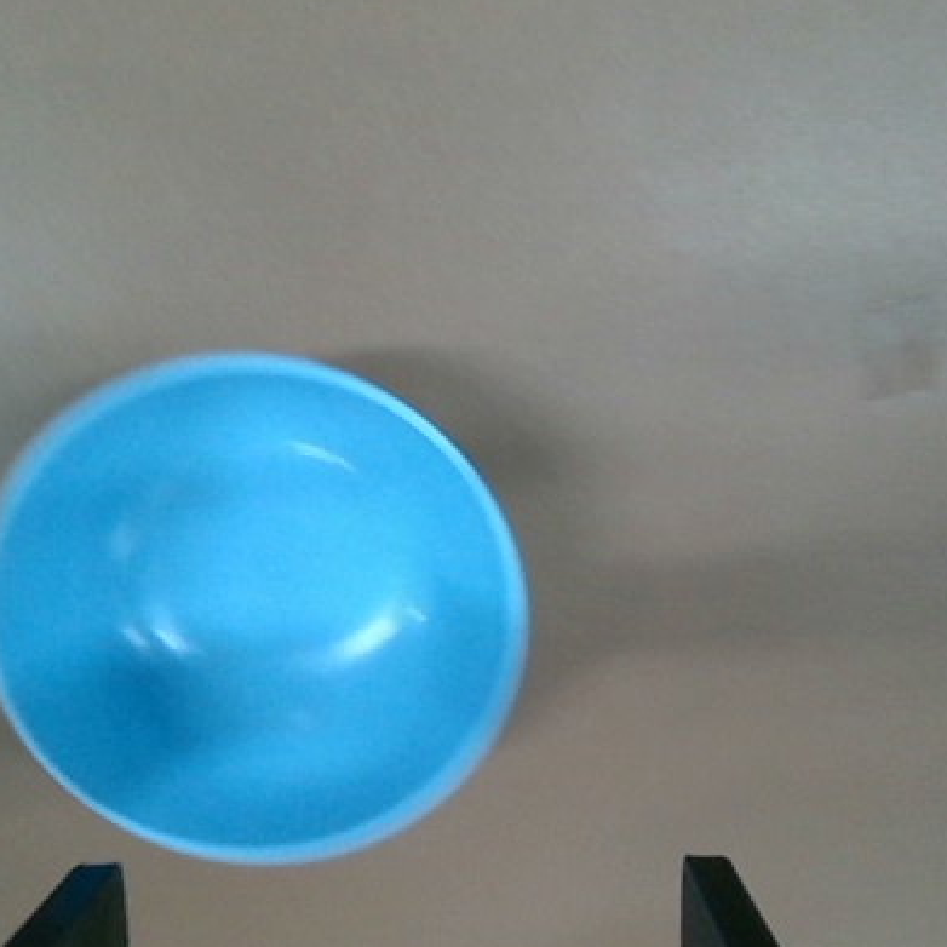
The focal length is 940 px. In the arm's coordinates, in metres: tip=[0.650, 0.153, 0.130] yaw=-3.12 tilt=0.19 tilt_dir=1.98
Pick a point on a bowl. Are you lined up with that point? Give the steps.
Bowl: pixel (253, 580)
Going straight down, the gripper lands at: (402, 632)
Offset right in the image: about -0.044 m
Offset up in the image: about 0.016 m
Image right, in the arm's axes = (cos(yaw), sin(yaw)) = (cos(-3.12), sin(-3.12)) = (-1.000, -0.022)
Image up, in the arm's axes = (-sin(yaw), cos(yaw)) = (0.022, -1.000)
Move = offset right * image right + offset up * image up = -0.044 * (-1.000, -0.022) + 0.016 * (0.022, -1.000) = (0.044, -0.015) m
Goal = tip + move = (0.650, 0.153) + (0.044, -0.015) = (0.694, 0.138) m
Length of the move = sqrt(0.044^2 + (-0.015)^2) = 0.046 m
Lined up (within 0.02 m)? 0.046 >= 0.02, so no
